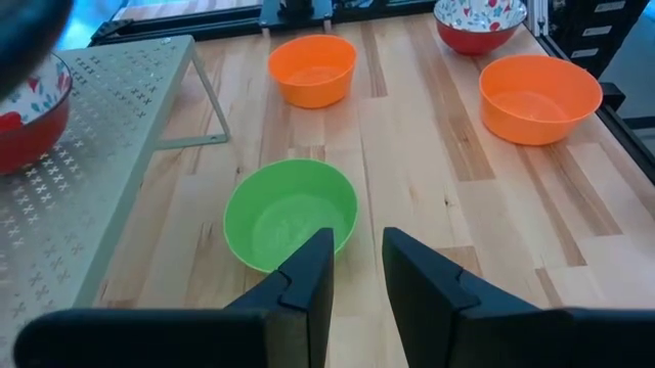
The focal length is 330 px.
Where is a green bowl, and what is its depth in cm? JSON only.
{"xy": [290, 213], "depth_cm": 34.1}
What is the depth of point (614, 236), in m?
0.291
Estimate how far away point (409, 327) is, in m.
0.081
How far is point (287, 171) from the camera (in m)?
0.333
